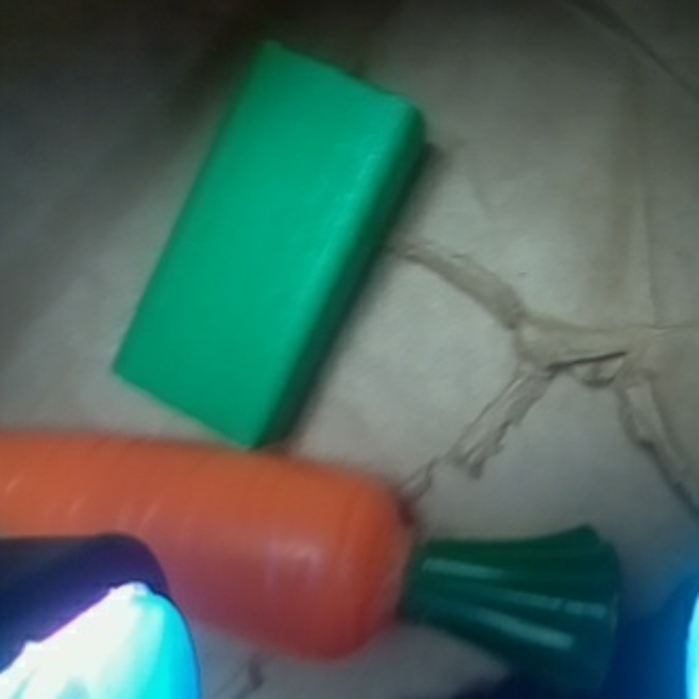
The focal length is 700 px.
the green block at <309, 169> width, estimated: 3.3 cm
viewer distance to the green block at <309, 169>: 11.8 cm
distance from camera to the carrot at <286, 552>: 10.4 cm
